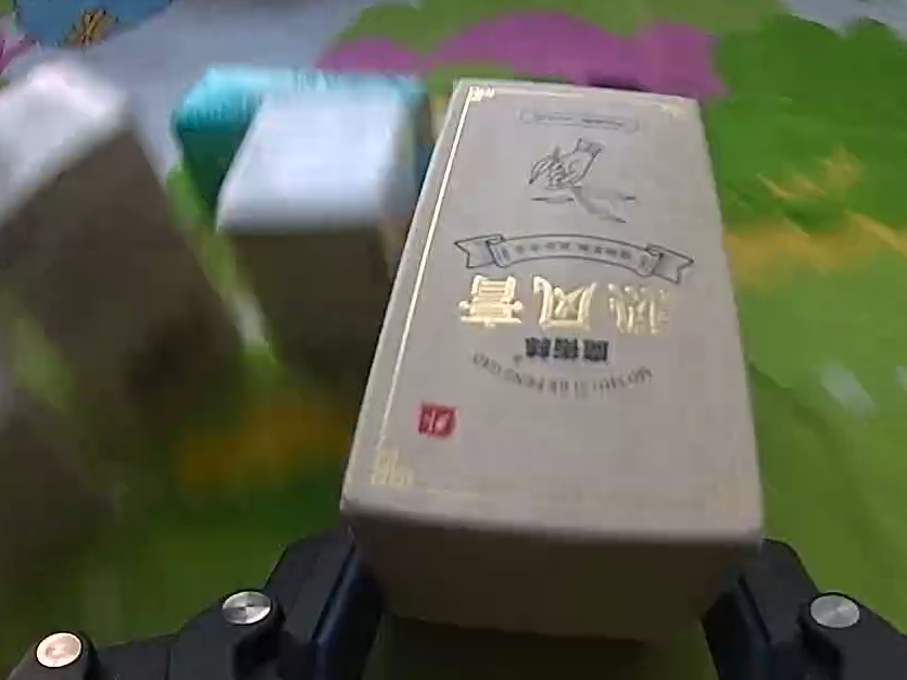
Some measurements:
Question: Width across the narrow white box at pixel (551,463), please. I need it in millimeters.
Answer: roughly 50 millimeters

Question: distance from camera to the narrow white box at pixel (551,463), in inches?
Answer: roughly 3.1 inches

